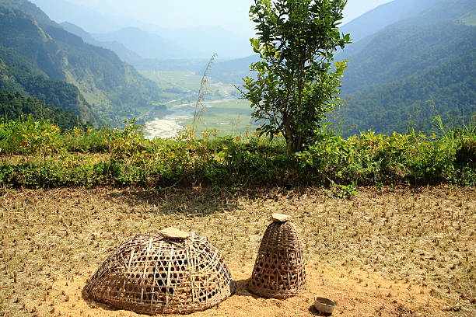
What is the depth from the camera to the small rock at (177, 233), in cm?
342.0
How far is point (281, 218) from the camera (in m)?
3.436
